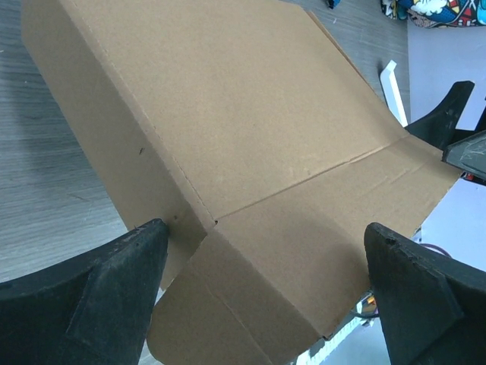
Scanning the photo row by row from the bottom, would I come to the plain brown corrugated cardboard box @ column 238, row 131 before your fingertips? No
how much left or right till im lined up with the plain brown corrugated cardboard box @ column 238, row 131 Left 1.4 centimetres
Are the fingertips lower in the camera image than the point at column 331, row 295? No
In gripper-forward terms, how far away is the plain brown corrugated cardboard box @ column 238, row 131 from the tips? Approx. 4.9 centimetres
